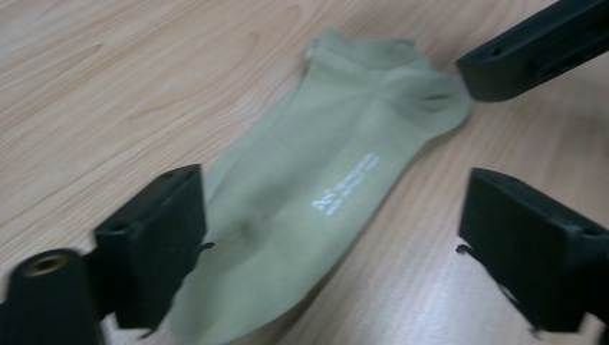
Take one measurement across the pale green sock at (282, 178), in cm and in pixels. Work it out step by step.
Physical span ≈ 7.8 cm
Endpoints: (239, 140), (351, 239)
Span in the image = √((351 − 239)² + (239 − 140)²) = 149 px
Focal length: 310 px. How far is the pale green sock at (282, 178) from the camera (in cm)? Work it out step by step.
Depth = focal length × physical span ÷ span in the image = 310 × 7.8 ÷ 149 = 16.2 cm
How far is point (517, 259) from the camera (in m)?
0.07
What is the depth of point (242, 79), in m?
0.19
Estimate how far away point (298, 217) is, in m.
0.15
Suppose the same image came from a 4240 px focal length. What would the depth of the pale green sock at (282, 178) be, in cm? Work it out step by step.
Depth = focal length × physical span ÷ span in the image = 4240 × 7.8 ÷ 149 = 222.0 cm
